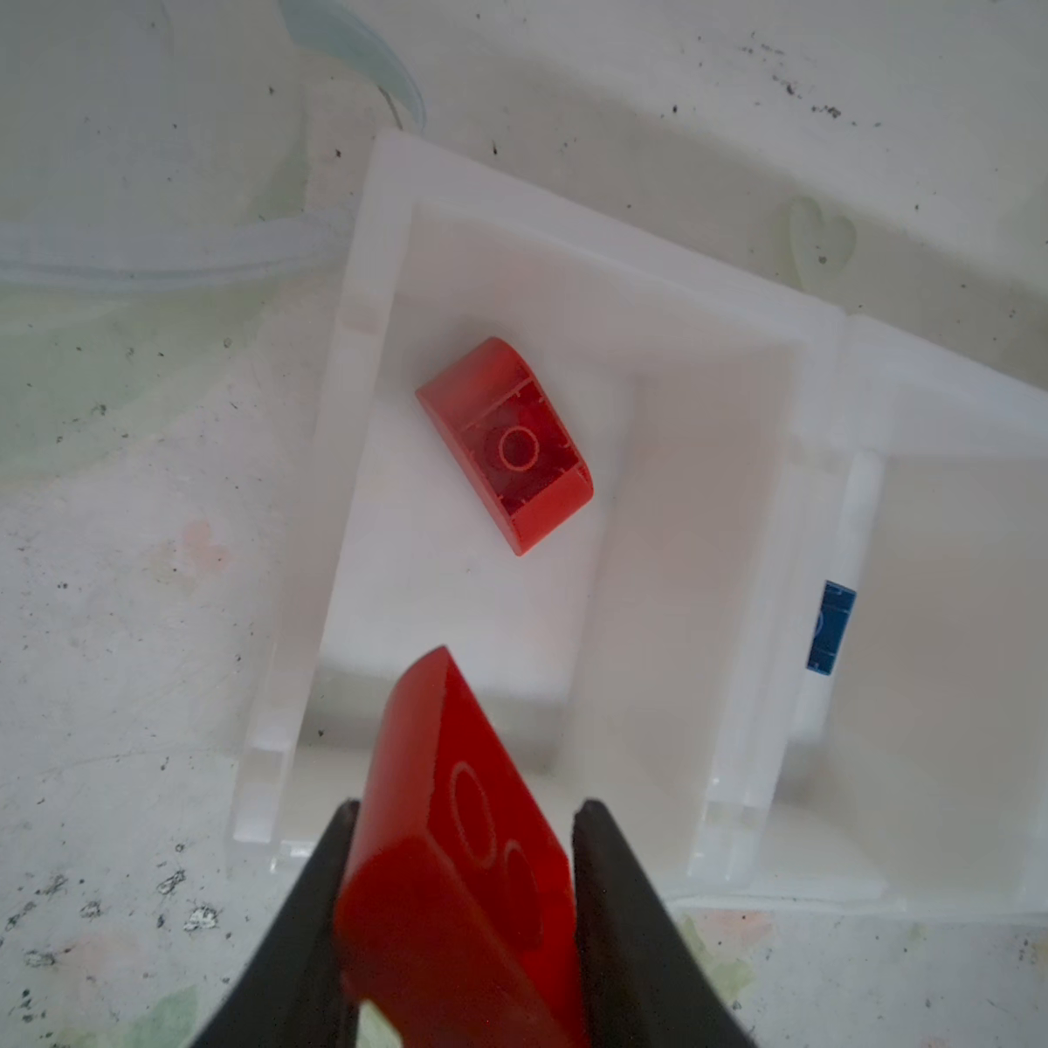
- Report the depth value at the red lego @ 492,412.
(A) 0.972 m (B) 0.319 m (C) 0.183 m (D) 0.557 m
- (C) 0.183 m
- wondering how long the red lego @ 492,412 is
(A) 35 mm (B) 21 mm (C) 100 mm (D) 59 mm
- (D) 59 mm
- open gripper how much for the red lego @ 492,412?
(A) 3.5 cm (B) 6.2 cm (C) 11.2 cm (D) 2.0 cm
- (A) 3.5 cm
